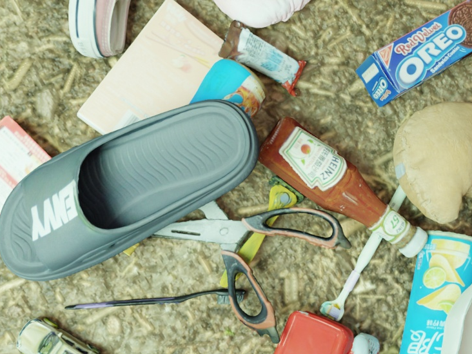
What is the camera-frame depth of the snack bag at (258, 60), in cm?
63.6
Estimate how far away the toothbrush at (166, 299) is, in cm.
62.3
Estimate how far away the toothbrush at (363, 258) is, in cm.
67.3
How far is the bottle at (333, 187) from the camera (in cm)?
64.0
